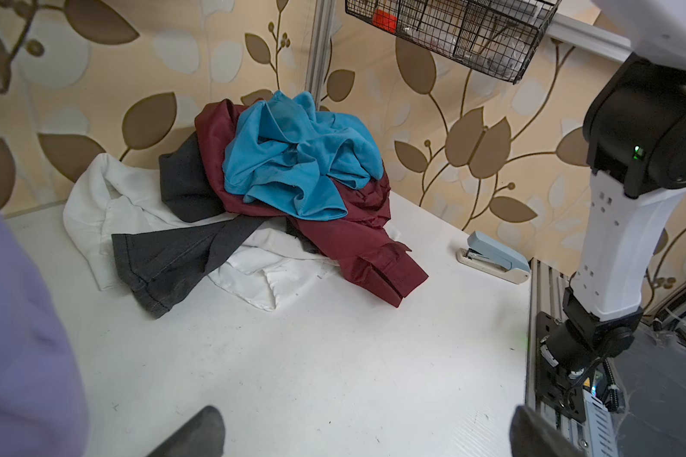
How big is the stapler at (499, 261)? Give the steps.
True size ~ 14.5 cm
Opposite edges: (469, 246), (529, 276)
Size in pixels = sqrt((529 - 469)**2 + (276 - 246)**2) = 67 px
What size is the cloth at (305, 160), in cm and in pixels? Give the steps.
True size ~ 21.4 cm
Opposite edges: (237, 129), (363, 187)
Size in pixels = sqrt((363 - 237)**2 + (187 - 129)**2) = 139 px
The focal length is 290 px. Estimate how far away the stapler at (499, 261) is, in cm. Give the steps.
Distance from the camera = focal length * true size / size in pixels = 290 * 14.5 / 67 = 62.8 cm
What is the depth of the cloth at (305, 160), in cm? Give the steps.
Distance from the camera = focal length * true size / size in pixels = 290 * 21.4 / 139 = 44.6 cm
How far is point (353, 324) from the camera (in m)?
0.421
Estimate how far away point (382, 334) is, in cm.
42.3
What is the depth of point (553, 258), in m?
0.738
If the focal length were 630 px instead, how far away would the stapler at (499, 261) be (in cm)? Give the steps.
Distance from the camera = focal length * true size / size in pixels = 630 * 14.5 / 67 = 136.3 cm
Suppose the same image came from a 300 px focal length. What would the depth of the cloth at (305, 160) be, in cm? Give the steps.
Distance from the camera = focal length * true size / size in pixels = 300 * 21.4 / 139 = 46.2 cm
